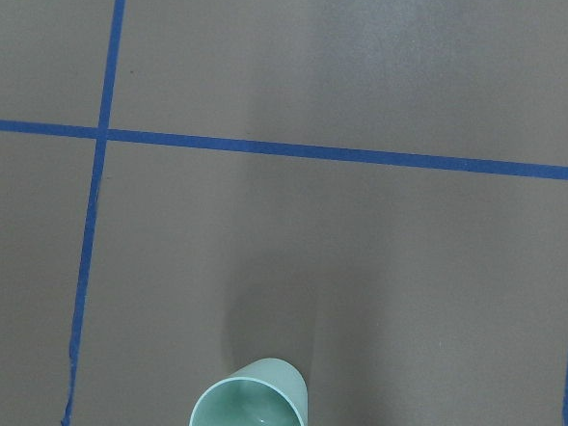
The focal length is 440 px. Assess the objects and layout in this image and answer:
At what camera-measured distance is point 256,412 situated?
36.0 centimetres

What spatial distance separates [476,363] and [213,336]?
0.690ft

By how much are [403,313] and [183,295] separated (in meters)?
0.18

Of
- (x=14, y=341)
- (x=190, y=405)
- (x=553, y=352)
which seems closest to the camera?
(x=553, y=352)

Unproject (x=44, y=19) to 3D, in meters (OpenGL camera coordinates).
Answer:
(-0.220, 0.178, -0.413)

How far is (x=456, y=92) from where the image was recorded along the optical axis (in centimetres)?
34.7

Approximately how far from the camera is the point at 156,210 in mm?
387

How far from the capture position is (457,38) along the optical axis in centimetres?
34.8

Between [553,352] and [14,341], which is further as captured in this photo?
[14,341]

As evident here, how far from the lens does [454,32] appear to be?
1.143 ft

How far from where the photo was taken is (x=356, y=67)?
0.36 meters

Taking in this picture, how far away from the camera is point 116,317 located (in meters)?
0.39

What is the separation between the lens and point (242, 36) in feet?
1.24

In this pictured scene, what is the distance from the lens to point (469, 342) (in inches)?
13.32

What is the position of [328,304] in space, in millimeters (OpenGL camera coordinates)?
(36, -74, -358)

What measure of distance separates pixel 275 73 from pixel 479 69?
16.2cm

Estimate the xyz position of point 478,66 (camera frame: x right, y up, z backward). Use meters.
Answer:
(0.152, 0.115, -0.344)

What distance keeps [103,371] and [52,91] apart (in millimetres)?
256

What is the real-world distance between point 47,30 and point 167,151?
165 millimetres

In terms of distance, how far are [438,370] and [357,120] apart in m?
0.21

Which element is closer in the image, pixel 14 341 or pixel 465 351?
pixel 465 351

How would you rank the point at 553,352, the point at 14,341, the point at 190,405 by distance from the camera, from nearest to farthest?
the point at 553,352 < the point at 190,405 < the point at 14,341
